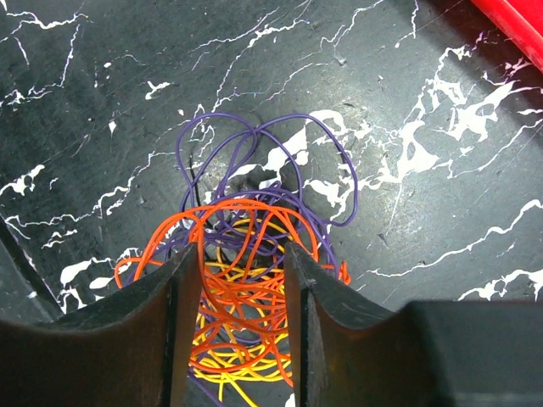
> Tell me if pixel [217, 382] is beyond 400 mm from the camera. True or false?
False
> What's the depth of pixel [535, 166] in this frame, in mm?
Approx. 201 mm
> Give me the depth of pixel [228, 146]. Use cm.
Approx. 21.1 cm
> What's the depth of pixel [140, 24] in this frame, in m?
Approx. 0.203 m
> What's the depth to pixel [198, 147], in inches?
Approx. 8.4 in
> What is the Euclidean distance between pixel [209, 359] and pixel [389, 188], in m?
Approx. 0.150 m
